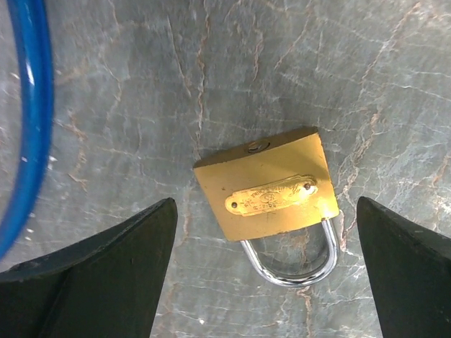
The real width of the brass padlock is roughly 6.4 centimeters.
